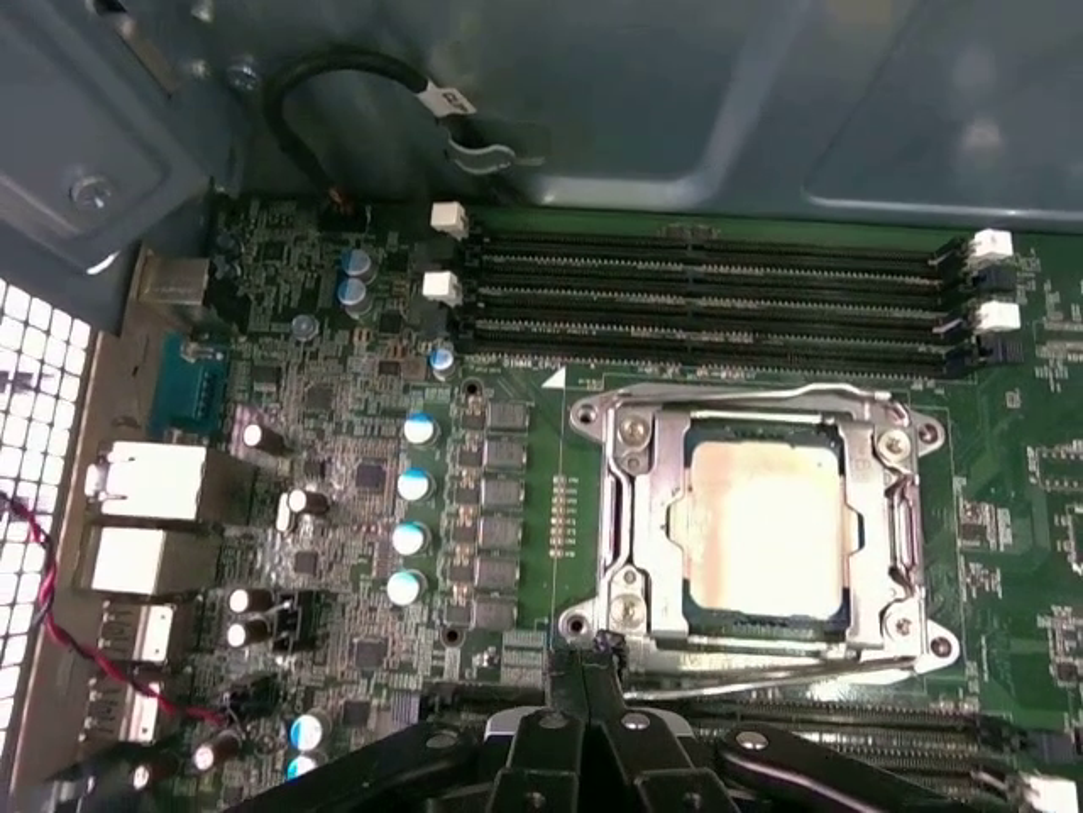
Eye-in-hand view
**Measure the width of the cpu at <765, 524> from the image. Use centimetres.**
5

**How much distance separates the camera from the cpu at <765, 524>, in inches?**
7

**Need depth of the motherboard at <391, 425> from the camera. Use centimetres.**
19

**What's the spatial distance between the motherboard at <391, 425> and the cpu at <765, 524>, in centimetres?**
10

